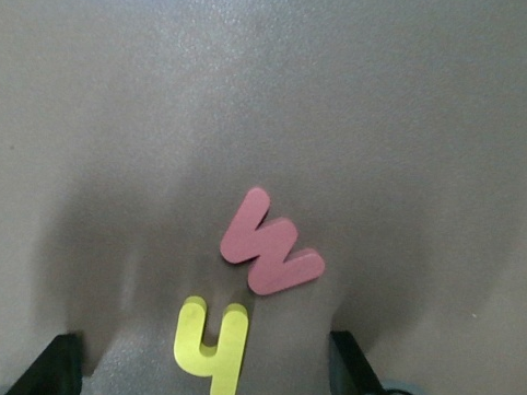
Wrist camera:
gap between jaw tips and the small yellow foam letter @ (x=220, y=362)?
~0.024 m.
